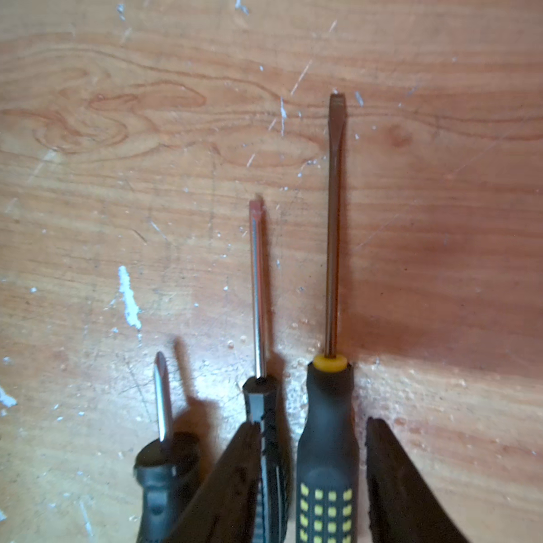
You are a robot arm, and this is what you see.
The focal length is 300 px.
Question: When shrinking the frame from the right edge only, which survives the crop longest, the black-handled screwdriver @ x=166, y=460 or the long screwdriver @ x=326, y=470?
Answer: the black-handled screwdriver

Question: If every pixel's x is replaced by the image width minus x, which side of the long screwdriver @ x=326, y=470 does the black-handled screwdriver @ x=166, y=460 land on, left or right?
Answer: right

